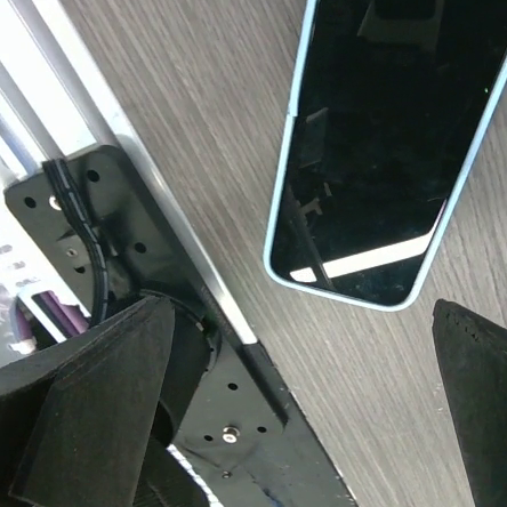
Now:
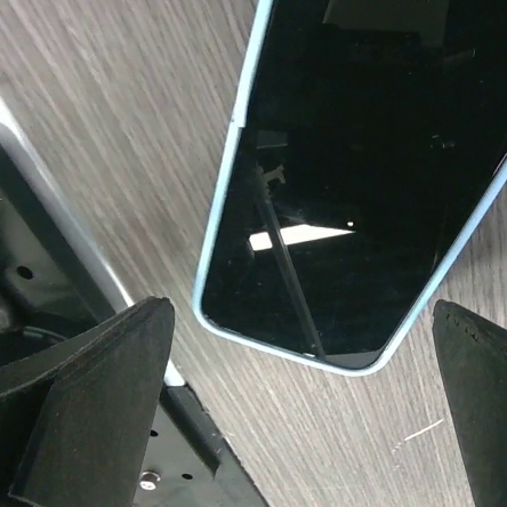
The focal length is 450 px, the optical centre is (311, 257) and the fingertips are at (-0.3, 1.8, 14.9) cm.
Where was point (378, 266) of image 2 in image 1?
[401, 213]
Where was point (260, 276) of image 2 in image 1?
[314, 231]
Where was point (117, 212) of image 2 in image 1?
[205, 196]
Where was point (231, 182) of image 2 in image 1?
[289, 157]
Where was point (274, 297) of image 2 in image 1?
[325, 247]
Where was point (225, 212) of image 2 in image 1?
[286, 181]
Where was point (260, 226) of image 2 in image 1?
[311, 190]
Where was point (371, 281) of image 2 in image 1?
[397, 226]
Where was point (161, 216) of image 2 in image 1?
[237, 195]
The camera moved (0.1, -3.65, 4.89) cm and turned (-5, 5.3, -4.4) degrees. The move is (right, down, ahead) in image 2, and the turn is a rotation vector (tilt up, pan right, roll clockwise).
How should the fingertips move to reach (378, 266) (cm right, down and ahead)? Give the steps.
In image 1: (401, 213)
Lens distortion: small
Corrected for the turn = (401, 213) rotated by (5, -5.3, 4.4) degrees = (364, 179)
Shift in y = 179 - 266 = -87 px
Pixels from centre = 179 - 257 = -78 px
Depth = (focal length · move down - pixels from centre · move ahead) / shift = (450 · (-3.65) - (-78) · 4.89) / (-87) = (-1642.5 - (-381.42)) / (-87) = -1261.08 / (-87) = 14.5 cm
Right of the camera = (x - centre x) · depth / focal length = (378 - 311) · 14.5 / 450 = 2.2 cm
Down from the camera = (y - centre y) · depth / focal length = (266 - 257) · 14.5 / 450 = 0.3 cm
Offset = (right, down, depth) - fingertips = (2.2, 0.3, 14.5) - (-0.3, 1.8, 14.9) = (2.5, -1.5, -0.4) cm
Between the fingers? maybe
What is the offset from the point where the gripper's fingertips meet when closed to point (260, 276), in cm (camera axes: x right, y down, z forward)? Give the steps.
In image 1: (314, 231)
Lens distortion: small
Corrected for the turn = (314, 231) rotated by (5, -5.3, 4.4) degrees = (276, 190)
Shift in y = 190 - 276 = -86 px
Pixels from centre = 190 - 257 = -67 px
Depth = (focal length · move down - pixels from centre · move ahead) / shift = (450 · (-3.65) - (-67) · 4.89) / (-86) = (-1642.5 - (-327.63)) / (-86) = -1314.87 / (-86) = 15.3 cm
Right of the camera = (x - centre x) · depth / focal length = (260 - 311) · 15.3 / 450 = -1.7 cm
Down from the camera = (y - centre y) · depth / focal length = (276 - 257) · 15.3 / 450 = 0.6 cm
Offset = (right, down, depth) - fingertips = (-1.7, 0.6, 15.3) - (-0.3, 1.8, 14.9) = (-1.4, -1.2, 0.4) cm
Between the fingers? maybe
